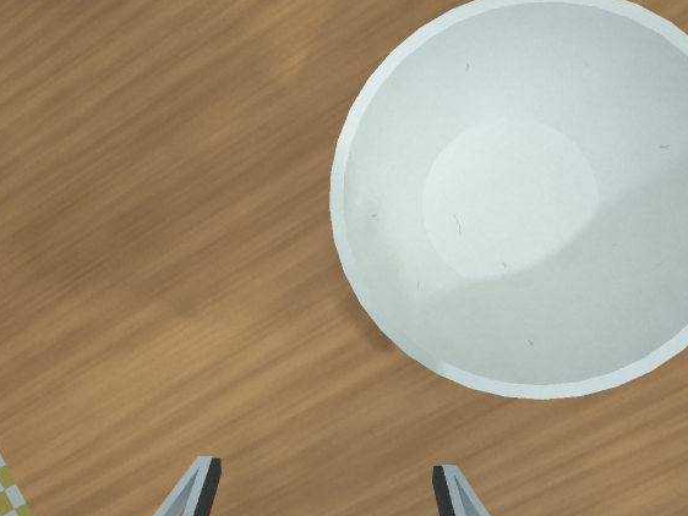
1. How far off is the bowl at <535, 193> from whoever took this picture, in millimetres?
134
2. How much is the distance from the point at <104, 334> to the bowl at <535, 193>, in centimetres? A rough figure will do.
13
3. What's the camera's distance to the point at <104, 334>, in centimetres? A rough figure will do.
15
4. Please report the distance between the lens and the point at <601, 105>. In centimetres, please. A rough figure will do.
13
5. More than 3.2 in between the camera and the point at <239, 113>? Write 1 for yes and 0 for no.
1
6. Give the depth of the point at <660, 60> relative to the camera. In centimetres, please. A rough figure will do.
11
